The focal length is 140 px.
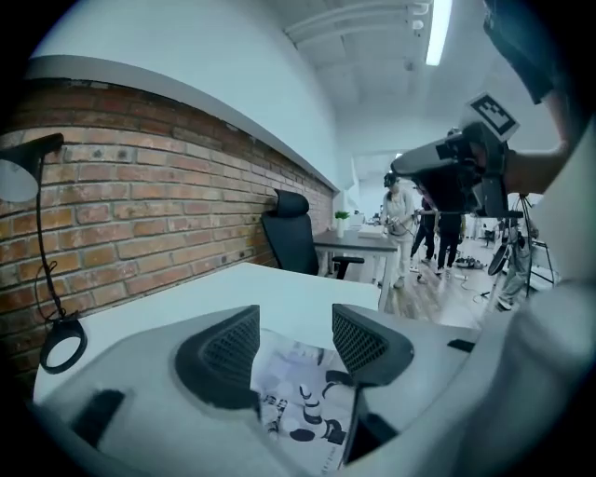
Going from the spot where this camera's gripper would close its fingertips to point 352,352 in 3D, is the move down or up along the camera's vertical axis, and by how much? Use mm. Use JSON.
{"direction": "down", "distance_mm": 17}

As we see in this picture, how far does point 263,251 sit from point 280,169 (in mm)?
621

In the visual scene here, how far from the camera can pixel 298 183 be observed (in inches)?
49.29

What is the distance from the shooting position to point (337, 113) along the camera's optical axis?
7.255ft

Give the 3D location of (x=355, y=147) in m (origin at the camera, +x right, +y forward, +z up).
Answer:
(1.058, 2.211, 1.653)

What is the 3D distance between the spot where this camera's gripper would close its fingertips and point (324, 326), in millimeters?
210

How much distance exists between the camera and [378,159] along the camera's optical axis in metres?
3.967

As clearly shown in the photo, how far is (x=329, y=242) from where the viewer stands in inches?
46.90

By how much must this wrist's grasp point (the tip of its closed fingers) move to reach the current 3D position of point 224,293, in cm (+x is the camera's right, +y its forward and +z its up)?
(-23.5, 28.5, -12.3)

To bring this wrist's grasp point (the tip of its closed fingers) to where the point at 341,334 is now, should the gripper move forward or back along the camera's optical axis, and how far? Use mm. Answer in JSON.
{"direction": "back", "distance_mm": 29}

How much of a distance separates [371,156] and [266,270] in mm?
2852

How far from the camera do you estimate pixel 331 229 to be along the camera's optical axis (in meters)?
2.236

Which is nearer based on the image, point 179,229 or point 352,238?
point 179,229

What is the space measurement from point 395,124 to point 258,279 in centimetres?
317.0

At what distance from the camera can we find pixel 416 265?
2.213 meters

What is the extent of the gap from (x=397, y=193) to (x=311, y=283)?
1.814 meters

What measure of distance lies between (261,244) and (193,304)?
0.545 m

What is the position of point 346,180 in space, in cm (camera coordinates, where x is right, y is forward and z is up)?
(89.6, 236.8, 104.4)

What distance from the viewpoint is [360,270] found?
2.484 meters

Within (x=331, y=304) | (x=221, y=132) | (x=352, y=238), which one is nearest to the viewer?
(x=331, y=304)

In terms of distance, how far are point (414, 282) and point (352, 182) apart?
1.992 meters

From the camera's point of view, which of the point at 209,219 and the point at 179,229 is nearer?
the point at 179,229

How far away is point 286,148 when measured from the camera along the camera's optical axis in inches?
32.89

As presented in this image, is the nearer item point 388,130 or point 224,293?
point 224,293

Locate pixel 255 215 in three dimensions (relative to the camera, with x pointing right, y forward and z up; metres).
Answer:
(-0.242, 0.789, 0.128)

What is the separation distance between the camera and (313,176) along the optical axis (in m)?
1.575

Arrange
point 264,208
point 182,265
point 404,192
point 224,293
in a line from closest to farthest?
point 224,293 → point 182,265 → point 264,208 → point 404,192
